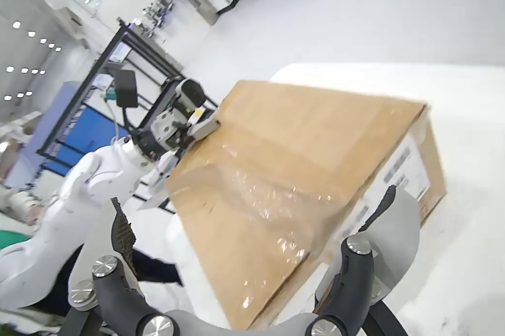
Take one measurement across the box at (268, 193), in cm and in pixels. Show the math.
True size ≈ 27.6 cm
Edge pixels: (192, 245), (407, 100)
Size in pixels = √((407 - 192)² + (245 - 100)²) = 259 px
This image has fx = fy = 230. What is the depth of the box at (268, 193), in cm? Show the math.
Depth = focal length · true size / size in pixels = 230 · 27.6 / 259 = 24.5 cm
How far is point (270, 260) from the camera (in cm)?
21.2
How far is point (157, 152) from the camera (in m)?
0.447
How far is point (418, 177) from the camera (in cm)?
21.3
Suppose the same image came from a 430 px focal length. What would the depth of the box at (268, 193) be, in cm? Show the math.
Depth = focal length · true size / size in pixels = 430 · 27.6 / 259 = 45.8 cm
